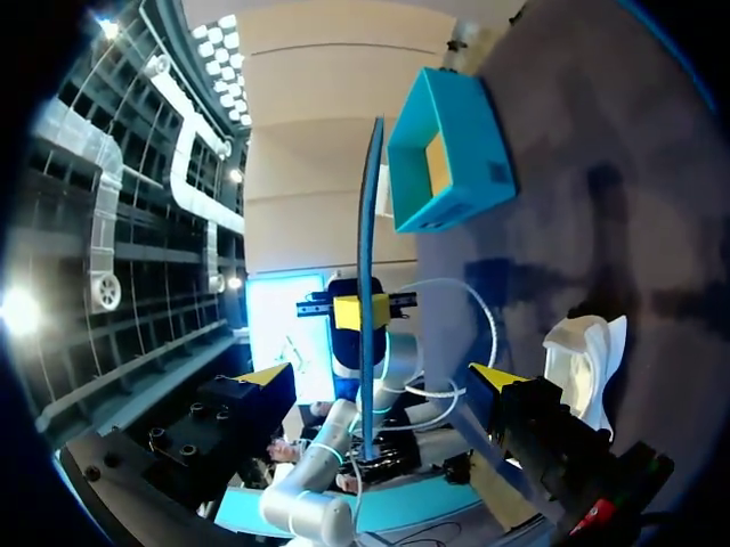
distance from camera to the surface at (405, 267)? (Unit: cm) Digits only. 214.8
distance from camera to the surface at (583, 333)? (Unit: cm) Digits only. 18.1
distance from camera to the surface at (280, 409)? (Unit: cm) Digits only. 8.8
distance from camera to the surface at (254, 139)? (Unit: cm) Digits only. 174.3
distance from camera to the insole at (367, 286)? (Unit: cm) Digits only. 14.2
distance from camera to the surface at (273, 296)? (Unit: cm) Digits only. 173.0
